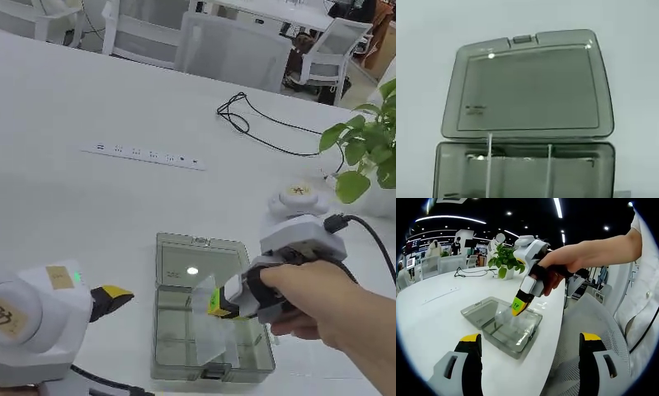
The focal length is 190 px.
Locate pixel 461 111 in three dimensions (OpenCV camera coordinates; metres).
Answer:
(-0.068, 0.013, 0.191)

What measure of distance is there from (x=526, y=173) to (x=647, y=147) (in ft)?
0.44

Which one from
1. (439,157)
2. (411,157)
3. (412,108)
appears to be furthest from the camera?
(412,108)

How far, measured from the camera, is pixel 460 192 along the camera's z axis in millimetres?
185

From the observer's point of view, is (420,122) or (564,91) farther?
(420,122)

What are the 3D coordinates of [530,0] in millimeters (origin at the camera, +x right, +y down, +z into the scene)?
(12, -152, 270)

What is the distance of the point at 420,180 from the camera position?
0.20 meters

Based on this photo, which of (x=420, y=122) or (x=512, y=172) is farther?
(x=420, y=122)

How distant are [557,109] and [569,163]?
55 mm

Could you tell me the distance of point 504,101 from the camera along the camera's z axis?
0.623 ft

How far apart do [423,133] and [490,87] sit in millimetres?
118

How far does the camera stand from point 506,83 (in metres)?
0.20

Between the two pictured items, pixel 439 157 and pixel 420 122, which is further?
pixel 420 122

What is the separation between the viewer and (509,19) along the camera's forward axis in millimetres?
263

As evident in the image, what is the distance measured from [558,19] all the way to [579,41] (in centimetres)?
6.7

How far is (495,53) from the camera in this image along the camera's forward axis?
0.708 feet

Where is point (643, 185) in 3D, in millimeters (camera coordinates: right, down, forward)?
(125, 78, 156)

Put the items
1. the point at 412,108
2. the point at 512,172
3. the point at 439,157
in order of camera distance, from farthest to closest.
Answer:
1. the point at 412,108
2. the point at 512,172
3. the point at 439,157

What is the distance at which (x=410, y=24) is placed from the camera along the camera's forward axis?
0.33 meters

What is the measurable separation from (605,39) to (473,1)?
0.23 m

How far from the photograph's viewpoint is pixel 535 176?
18.1 cm

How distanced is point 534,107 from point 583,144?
5.8cm

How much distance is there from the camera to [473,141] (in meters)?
0.17
